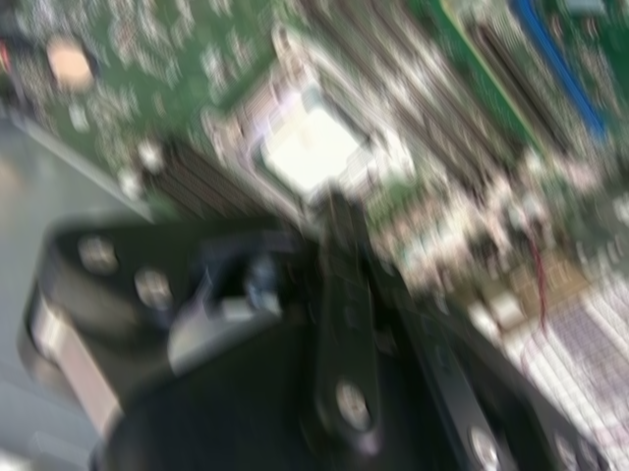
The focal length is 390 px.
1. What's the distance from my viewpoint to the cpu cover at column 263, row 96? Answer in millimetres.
Approx. 191 mm.
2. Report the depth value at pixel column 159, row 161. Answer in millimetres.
Approx. 201 mm.
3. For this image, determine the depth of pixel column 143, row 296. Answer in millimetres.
Approx. 67 mm.
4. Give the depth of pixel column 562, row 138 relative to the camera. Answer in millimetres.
Approx. 199 mm.
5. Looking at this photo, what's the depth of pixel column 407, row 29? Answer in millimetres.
Approx. 179 mm.
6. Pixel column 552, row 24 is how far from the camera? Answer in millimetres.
Approx. 162 mm.
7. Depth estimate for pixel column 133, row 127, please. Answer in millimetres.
Approx. 206 mm.
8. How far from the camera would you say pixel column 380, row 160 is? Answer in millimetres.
Approx. 211 mm.
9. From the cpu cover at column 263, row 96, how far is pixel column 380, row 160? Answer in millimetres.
Approx. 69 mm.
